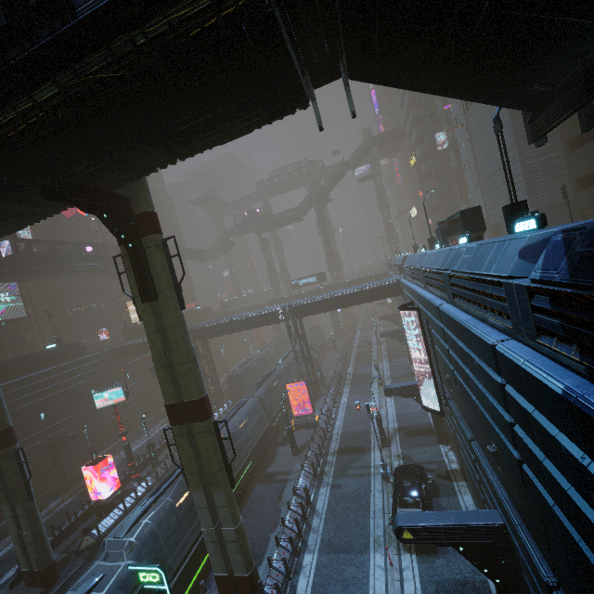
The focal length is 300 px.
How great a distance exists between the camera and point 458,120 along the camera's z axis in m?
39.2

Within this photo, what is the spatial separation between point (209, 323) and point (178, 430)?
75.6ft

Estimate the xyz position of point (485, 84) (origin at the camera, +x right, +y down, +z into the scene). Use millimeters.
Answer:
(5222, -5863, 8211)

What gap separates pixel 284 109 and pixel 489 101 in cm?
634

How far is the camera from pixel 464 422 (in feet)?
46.2

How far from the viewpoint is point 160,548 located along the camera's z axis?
14.4 meters

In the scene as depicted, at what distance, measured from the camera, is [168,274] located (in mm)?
13820

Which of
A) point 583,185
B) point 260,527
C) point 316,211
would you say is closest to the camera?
point 260,527

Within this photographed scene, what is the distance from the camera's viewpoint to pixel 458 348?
1040cm

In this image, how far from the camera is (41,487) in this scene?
3055 cm

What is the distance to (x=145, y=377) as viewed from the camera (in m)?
46.2

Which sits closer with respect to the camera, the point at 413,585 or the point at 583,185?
the point at 413,585

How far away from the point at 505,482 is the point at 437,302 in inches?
268

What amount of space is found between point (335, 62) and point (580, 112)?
7746 mm

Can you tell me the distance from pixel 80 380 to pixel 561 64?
46.9 metres

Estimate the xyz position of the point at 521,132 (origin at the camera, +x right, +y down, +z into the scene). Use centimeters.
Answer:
(1829, -1344, 2423)

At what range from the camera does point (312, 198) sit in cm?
6619

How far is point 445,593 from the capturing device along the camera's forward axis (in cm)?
1262

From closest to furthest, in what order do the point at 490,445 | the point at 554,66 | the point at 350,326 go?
the point at 554,66 < the point at 490,445 < the point at 350,326

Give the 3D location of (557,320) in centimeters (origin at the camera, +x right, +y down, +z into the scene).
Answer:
(423, 38, 482)

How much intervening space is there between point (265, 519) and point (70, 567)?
13.3 metres

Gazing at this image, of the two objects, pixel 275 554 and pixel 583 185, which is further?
pixel 583 185
